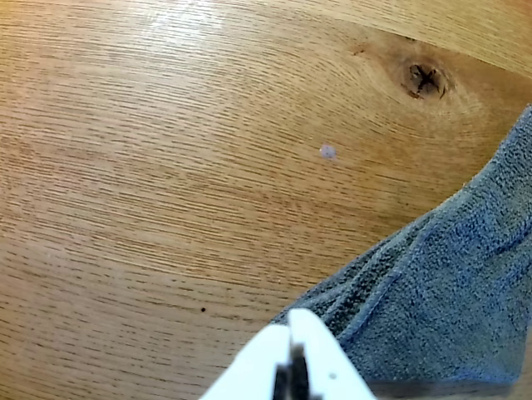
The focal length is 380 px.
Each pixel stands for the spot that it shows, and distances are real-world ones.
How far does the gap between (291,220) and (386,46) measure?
0.098 meters

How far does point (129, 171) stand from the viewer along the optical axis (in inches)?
5.62

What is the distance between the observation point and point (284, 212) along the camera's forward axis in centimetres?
14.5

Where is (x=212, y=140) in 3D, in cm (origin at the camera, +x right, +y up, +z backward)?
(-1.8, 1.9, -14.9)

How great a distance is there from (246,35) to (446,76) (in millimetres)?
102

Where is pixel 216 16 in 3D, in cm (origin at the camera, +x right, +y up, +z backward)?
(-1.9, 8.1, -16.2)

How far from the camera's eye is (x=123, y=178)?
14.2cm

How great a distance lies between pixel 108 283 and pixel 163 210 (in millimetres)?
36

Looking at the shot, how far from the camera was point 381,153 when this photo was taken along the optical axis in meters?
0.154

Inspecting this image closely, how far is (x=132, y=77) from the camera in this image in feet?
0.498

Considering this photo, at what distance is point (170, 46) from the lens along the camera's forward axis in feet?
0.514

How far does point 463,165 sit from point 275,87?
0.309 ft

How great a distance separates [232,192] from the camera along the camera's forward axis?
0.475 ft

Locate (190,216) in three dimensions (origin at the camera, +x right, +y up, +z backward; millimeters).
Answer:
(-26, -10, -141)

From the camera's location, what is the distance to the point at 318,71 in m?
0.160

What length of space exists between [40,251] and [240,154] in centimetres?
9.2

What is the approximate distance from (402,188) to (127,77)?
0.126 meters

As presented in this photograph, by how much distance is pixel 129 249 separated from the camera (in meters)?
0.136
